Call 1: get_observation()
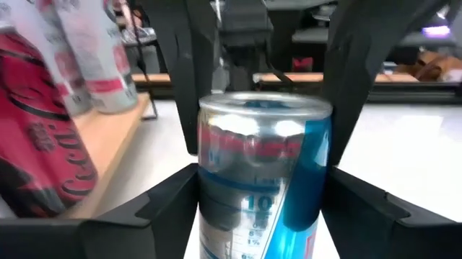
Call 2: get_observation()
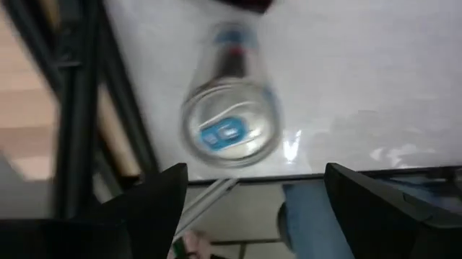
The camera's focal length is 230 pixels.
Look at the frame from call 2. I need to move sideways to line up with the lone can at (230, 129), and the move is 1.1 cm left.
